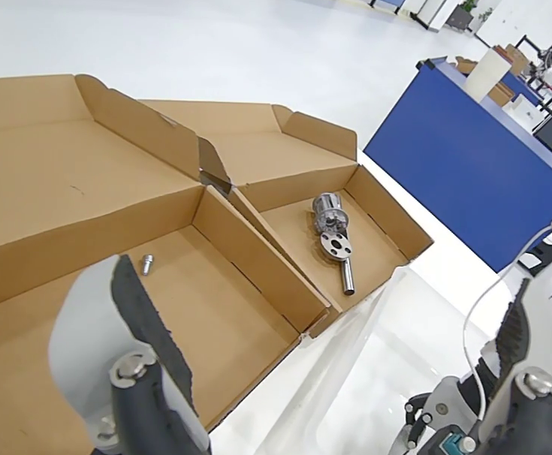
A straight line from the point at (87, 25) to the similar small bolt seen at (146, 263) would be 1.866 m long.
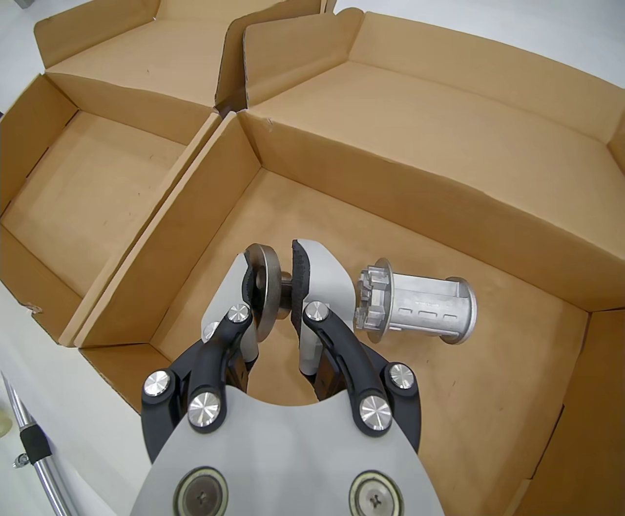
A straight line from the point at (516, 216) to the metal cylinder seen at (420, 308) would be 0.085 m long.
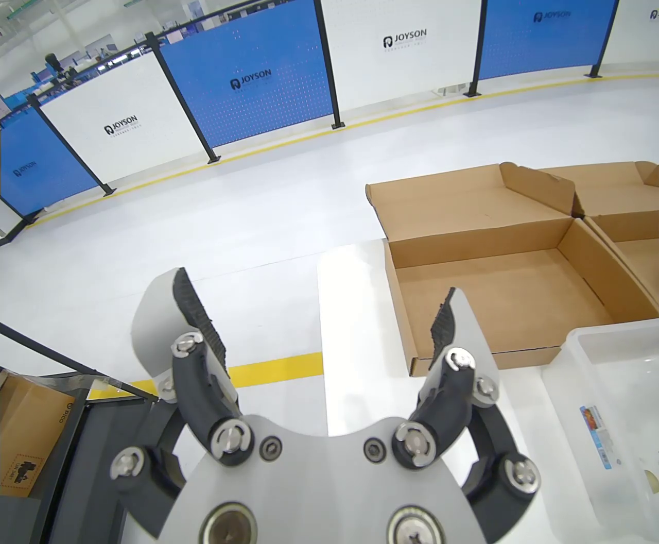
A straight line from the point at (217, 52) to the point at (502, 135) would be 2.410 m long.
